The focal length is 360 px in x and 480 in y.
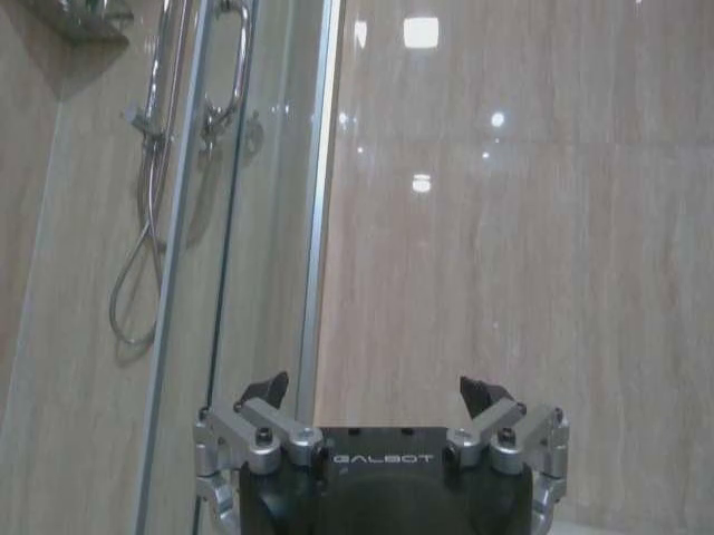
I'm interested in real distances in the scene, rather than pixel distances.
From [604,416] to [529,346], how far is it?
0.538 feet

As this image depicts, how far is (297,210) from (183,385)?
1.369 ft

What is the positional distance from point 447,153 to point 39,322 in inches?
42.07

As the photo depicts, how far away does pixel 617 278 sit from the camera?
2.349 ft

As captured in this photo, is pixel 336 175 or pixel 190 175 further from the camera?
pixel 336 175

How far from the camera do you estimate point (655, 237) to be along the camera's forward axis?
0.72m

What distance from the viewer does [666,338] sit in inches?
27.11

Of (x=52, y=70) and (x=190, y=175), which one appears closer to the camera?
(x=190, y=175)

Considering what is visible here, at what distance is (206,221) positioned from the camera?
472 mm

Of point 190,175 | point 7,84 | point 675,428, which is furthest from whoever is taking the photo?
point 7,84

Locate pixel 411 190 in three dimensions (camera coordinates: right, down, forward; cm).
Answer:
(10.9, -14.2, 81.1)

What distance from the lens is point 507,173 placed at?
78.0cm

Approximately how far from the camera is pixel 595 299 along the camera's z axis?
717 millimetres

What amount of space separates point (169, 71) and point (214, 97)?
1.987ft

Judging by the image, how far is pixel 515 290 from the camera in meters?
0.74

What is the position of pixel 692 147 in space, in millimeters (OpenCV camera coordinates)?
(674, -195, 729)

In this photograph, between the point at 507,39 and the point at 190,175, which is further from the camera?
the point at 507,39

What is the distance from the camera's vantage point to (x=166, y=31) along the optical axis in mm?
940

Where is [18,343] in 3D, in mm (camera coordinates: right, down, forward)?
(-880, 133, 911)

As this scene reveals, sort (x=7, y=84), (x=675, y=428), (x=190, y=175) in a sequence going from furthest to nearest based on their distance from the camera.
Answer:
(x=7, y=84), (x=675, y=428), (x=190, y=175)

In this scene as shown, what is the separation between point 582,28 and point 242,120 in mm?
768

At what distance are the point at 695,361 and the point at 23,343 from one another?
151.5cm

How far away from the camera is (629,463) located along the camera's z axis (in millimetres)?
669
